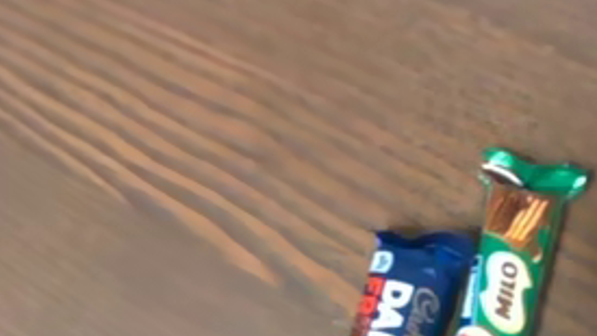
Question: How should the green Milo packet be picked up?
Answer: Grip it gently across its narrow sides so the wrapper doesn't tear and the snack inside isn't crushed.

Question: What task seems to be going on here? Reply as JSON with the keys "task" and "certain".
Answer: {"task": "possibly picking up or sorting packaged snacks on a wooden surface", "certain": false}

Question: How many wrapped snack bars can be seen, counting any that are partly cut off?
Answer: Two wrapped snack bars can be seen.

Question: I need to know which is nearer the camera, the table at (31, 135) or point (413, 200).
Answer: The closer one is point (413, 200).

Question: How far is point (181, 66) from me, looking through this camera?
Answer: It's about 33.0 centimeters away.

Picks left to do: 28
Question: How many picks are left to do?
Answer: There are 28 picks left to do.

